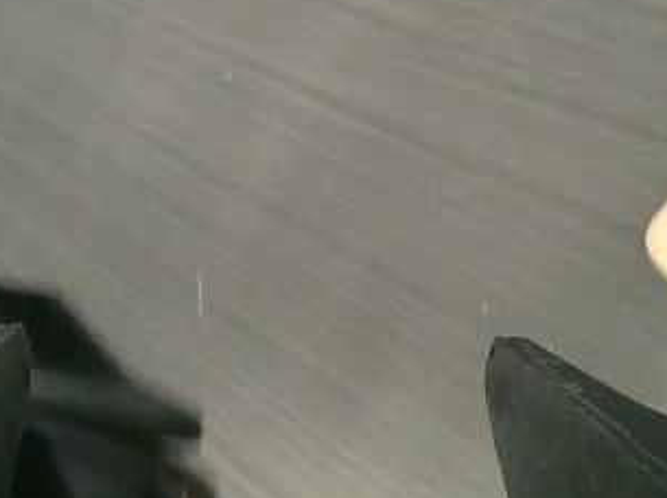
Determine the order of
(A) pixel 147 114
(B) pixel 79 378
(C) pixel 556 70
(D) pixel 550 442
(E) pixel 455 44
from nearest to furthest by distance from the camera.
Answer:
(D) pixel 550 442, (B) pixel 79 378, (C) pixel 556 70, (E) pixel 455 44, (A) pixel 147 114

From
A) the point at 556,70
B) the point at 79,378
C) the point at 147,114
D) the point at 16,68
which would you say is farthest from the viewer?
the point at 16,68

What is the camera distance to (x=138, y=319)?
0.504m

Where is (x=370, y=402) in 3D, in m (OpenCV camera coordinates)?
(0.017, 0.075, 0.418)

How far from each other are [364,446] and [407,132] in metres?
0.154

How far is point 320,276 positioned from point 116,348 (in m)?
0.150

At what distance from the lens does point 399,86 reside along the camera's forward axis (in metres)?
0.427

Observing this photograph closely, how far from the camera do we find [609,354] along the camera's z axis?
1.189ft

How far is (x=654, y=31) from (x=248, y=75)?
0.214 metres

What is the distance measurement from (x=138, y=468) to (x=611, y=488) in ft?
0.285

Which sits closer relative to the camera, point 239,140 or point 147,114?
point 239,140

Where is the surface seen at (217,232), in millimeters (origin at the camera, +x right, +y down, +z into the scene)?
(-66, -9, 479)

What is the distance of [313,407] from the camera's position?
0.434m

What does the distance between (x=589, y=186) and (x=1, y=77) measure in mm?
426

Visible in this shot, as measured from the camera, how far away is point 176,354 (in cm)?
48.6

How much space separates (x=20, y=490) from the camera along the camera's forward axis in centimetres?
15.1

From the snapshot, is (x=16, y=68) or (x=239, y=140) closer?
(x=239, y=140)

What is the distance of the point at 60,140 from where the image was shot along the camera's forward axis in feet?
1.828

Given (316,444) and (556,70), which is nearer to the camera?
(556,70)

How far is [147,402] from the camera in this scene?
0.178 meters

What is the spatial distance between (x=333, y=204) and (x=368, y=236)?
1.08 inches

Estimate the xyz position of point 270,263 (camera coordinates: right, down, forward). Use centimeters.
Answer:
(-3.4, 0.8, 45.8)

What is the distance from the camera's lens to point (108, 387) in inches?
7.12
